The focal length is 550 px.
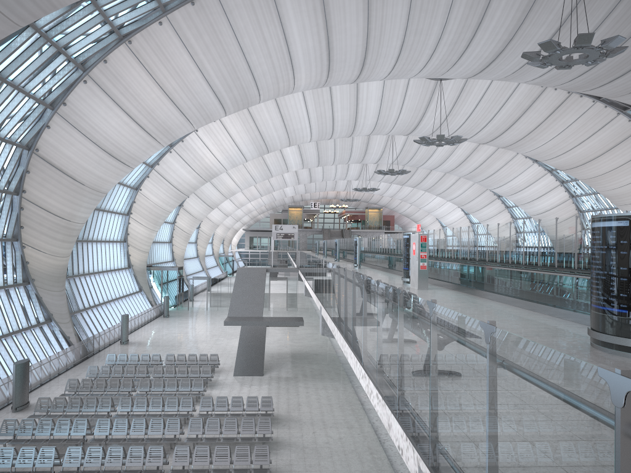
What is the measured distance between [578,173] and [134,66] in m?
42.6

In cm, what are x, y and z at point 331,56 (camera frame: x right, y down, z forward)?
(82, -942, 2867)

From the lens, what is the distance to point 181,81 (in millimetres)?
26642

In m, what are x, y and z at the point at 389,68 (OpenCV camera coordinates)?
(4.26, -9.64, 31.37)

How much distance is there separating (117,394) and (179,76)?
1481 centimetres

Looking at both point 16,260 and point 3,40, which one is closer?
point 3,40

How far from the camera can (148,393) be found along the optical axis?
21.8 m

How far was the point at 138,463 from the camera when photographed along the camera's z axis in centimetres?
1454

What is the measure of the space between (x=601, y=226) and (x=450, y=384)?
5568mm

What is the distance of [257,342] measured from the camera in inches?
1159

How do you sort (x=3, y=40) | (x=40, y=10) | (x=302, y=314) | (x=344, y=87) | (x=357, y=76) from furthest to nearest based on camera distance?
(x=302, y=314)
(x=344, y=87)
(x=357, y=76)
(x=3, y=40)
(x=40, y=10)

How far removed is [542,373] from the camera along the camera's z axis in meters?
1.98

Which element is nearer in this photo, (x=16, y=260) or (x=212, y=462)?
(x=212, y=462)

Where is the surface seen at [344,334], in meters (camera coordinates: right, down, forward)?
(0.43, 1.49, 8.26)

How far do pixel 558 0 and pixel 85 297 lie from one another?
31.6 meters

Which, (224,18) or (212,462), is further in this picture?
(224,18)

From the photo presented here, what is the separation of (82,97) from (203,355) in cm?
1348

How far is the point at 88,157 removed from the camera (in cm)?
2749

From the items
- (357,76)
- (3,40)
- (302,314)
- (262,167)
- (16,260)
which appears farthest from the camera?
(262,167)

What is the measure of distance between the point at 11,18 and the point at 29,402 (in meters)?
14.5

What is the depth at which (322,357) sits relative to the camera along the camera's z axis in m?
31.0

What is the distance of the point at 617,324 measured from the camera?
7197mm

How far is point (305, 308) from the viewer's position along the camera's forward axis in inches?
2139
